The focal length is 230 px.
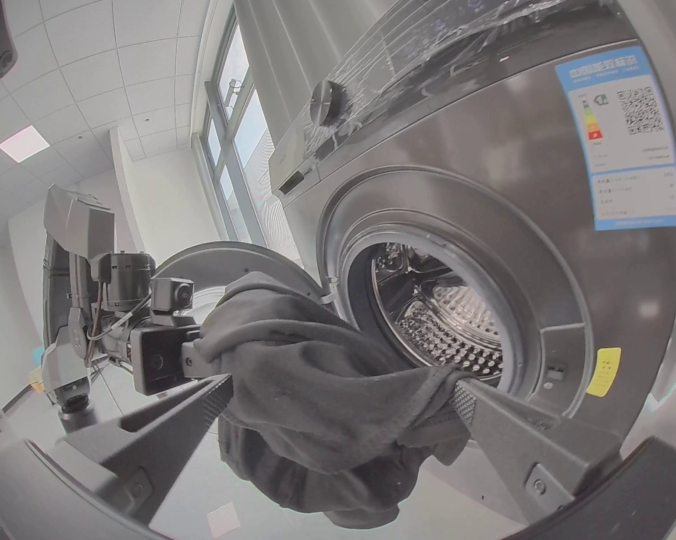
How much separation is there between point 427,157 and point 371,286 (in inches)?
12.44

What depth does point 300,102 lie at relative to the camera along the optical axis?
0.836 meters

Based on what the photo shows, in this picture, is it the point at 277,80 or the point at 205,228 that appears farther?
the point at 205,228

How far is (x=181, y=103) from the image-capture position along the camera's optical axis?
7.177ft

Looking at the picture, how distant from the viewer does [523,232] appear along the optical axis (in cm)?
14.4

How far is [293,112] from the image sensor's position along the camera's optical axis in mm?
891

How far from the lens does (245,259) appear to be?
0.406 m

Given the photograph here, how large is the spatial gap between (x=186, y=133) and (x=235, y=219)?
1.676 meters

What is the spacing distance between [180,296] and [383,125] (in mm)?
252

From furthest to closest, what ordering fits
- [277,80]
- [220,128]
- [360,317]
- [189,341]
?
[220,128], [277,80], [360,317], [189,341]

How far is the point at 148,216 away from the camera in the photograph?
276.2 cm

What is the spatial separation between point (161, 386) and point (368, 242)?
0.912 feet

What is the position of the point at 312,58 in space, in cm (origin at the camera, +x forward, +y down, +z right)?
(68.5, -83.2, -10.0)

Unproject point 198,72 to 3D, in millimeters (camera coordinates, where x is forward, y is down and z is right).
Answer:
(1830, -2288, -1631)

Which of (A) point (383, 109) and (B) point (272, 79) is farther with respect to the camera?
(B) point (272, 79)

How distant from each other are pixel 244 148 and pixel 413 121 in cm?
260.6

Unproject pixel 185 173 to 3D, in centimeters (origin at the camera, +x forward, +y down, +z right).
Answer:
(309.3, -155.5, -249.4)

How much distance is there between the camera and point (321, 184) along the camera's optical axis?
33.4 cm

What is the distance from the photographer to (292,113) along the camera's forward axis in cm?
89.7

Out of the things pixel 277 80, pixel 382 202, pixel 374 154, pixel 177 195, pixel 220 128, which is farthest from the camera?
pixel 177 195

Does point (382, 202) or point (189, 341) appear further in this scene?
point (382, 202)

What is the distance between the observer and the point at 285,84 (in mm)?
845

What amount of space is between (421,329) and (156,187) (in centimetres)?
408.9
